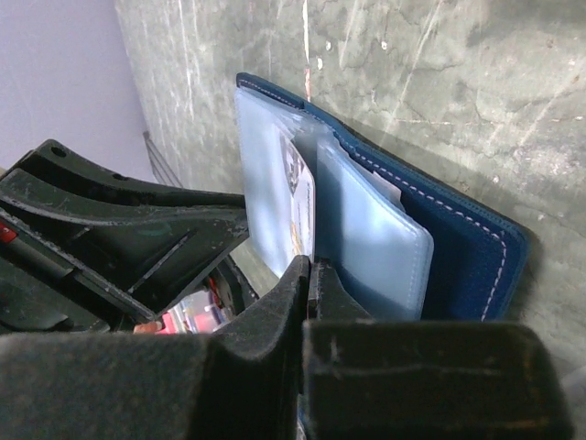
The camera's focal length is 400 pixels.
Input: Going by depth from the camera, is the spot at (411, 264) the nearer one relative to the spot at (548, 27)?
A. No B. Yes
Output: A
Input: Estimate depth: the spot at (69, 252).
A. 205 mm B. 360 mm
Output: A
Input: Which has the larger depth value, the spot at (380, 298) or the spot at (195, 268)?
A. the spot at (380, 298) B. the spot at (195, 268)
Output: B
